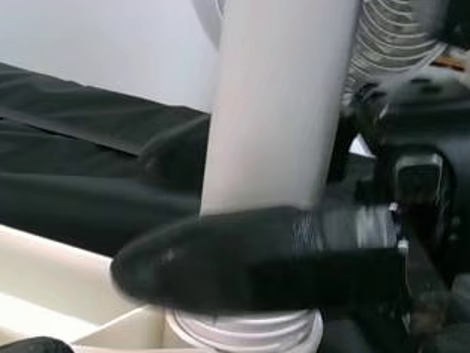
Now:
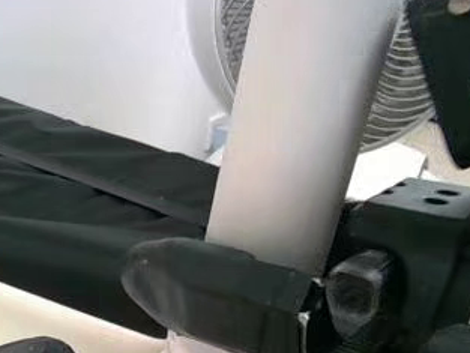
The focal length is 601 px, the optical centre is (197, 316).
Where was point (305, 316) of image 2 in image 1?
moved
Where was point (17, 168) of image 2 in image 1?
[20, 129]
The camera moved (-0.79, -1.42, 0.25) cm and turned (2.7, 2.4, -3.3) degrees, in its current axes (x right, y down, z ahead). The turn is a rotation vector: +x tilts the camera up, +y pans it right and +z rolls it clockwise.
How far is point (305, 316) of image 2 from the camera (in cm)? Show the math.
In image 1: it moved, so can't triangulate
Depth by eye ≈ 14.5 cm
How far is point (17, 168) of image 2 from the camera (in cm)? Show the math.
In image 1: (20, 129)
Lens distortion: small
Without the rotation = (20, 129) rotated by (-2.7, -2.4, 3.3) degrees = (5, 147)
Shift in y = 147 - 168 = -21 px
Pixels from centre = 147 - 316 = -169 px
Depth = (focal length × move down - pixels from centre × move ahead) / shift = (601 × (-1.42) - (-169) × 0.25) / (-21) = (-853.42 - (-42.25)) / (-21) = -811.17 / (-21) = 38.6 cm
